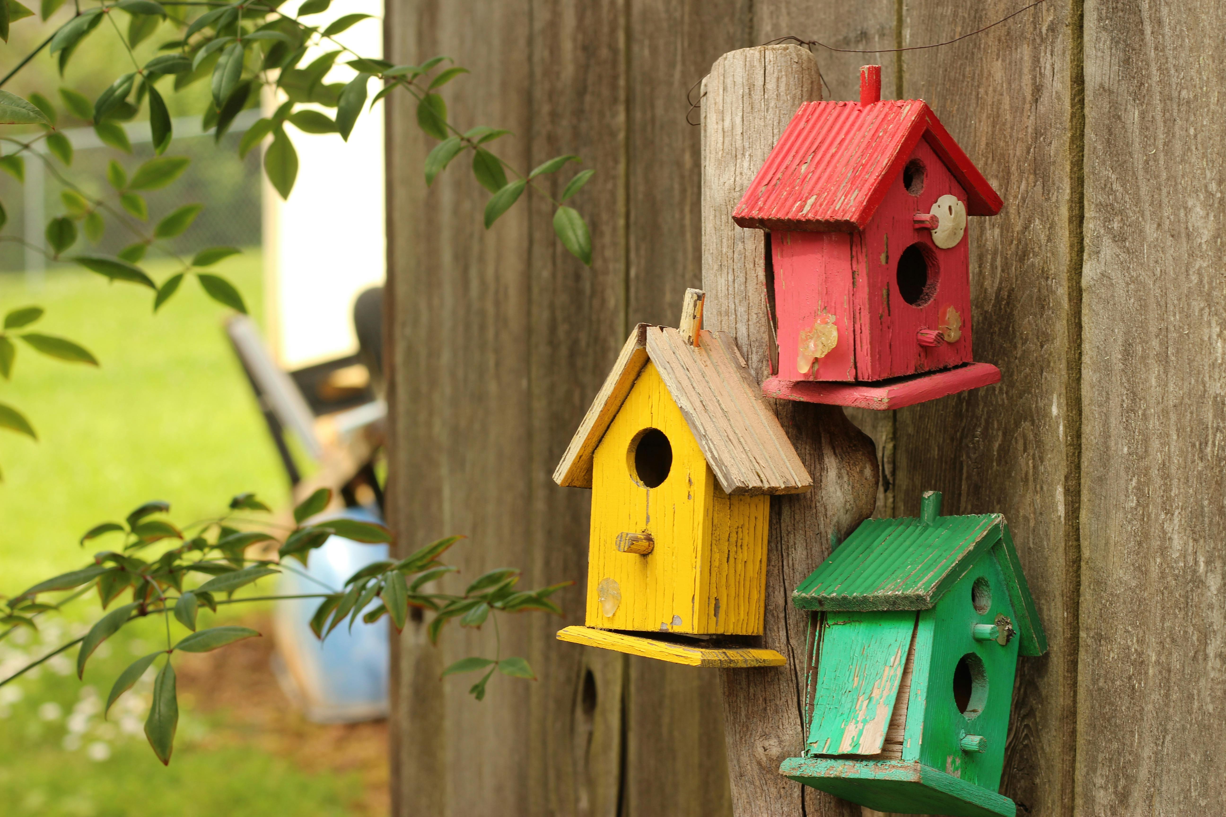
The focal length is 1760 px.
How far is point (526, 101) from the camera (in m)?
1.46
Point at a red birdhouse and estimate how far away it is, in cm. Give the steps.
Position in the image: (869, 251)
Edges: (862, 70), (879, 408)
Size in the image = √((879 - 862)² + (408 - 70)²) = 338 px
Physical size ≈ 18.2 cm
Depth = focal length × physical size / size in the image = 1760 × 18.2 / 338 = 94.8 cm
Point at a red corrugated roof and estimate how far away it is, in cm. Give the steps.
Position in the image: (850, 166)
Edges: (737, 205), (958, 146)
Size in the image = √((958 - 737)² + (205 - 146)²) = 229 px
Physical size ≈ 12.2 cm
Depth = focal length × physical size / size in the image = 1760 × 12.2 / 229 = 93.8 cm
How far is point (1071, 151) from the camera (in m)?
1.00
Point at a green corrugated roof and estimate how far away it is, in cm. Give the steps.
Position in the image: (920, 566)
Edges: (819, 566), (1020, 568)
Size in the image = √((1020 - 819)² + (568 - 566)²) = 201 px
Physical size ≈ 10.9 cm
Depth = focal length × physical size / size in the image = 1760 × 10.9 / 201 = 95.4 cm
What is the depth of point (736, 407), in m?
0.96
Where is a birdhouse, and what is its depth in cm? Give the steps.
Position in the image: (679, 500)
Edges: (676, 662), (690, 290)
Size in the image = √((690 - 676)² + (662 - 290)²) = 372 px
Physical size ≈ 20.4 cm
Depth = focal length × physical size / size in the image = 1760 × 20.4 / 372 = 96.5 cm
